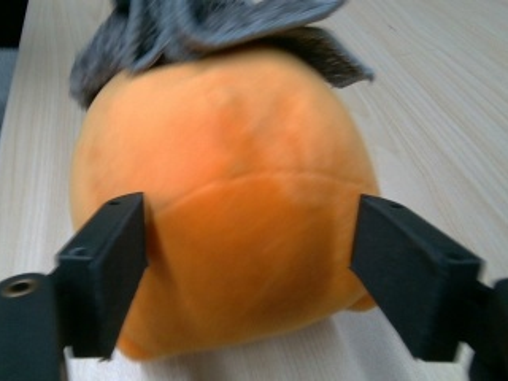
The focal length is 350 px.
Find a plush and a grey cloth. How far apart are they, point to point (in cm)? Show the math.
Plush: pixel (219, 130), depth ≈ 9.4 cm
Grey cloth: pixel (156, 32), depth ≈ 11.2 cm
Offset in the image plane ≈ 4.1 cm
Depth offset = 11.2 − 9.4 = 1.8 cm
Distance = √(offset in the image plane² + depth offset²) = √(4.1² + 1.8²) = 4.5 cm
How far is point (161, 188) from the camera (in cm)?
9.3
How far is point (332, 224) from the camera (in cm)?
9.8
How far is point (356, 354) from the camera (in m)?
0.152
